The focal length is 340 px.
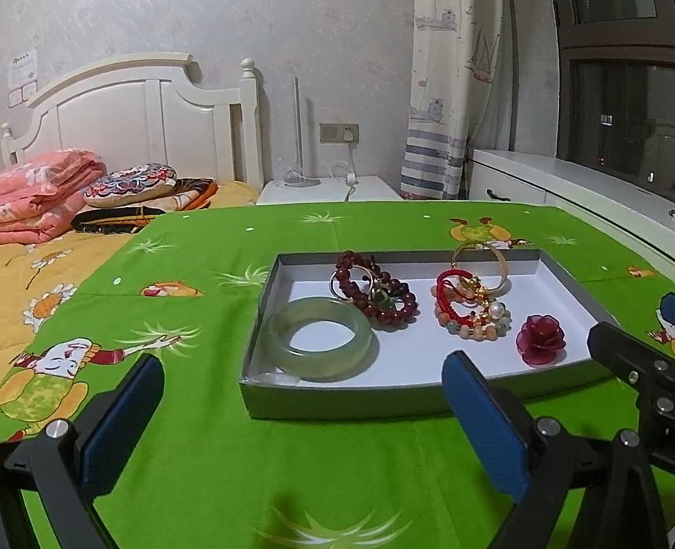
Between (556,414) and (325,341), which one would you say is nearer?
(556,414)

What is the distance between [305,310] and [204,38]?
149.4cm

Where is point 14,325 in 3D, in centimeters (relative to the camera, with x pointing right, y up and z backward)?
(-68.8, -12.3, -47.6)

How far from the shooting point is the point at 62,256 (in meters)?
0.790

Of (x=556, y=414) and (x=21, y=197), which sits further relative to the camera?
(x=21, y=197)

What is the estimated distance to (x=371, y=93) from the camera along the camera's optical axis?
1.355 metres

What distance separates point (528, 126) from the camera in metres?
0.989

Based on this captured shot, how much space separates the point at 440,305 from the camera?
275 mm

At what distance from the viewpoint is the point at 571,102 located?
890 mm

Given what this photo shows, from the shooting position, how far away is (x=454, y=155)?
3.269ft

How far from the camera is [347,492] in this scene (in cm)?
14.9

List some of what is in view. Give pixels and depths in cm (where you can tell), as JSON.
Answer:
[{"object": "white headboard", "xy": [138, 119], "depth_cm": 124.2}, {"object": "shallow grey tray", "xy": [349, 401], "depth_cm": 18.1}, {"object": "pearl", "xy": [496, 309], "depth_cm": 26.4}, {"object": "dark red bead bracelet", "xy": [372, 287]}, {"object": "gold bangle", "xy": [479, 257]}, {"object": "dark red fabric flower", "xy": [539, 341], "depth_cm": 22.2}]

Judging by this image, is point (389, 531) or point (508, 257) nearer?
point (389, 531)

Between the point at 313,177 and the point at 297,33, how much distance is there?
0.671 metres

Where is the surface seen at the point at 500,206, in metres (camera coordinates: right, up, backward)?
(0.312, 0.123, -0.582)

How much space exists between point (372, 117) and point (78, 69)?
4.784ft

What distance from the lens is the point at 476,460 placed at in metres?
0.162

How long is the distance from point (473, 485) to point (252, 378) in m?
0.146
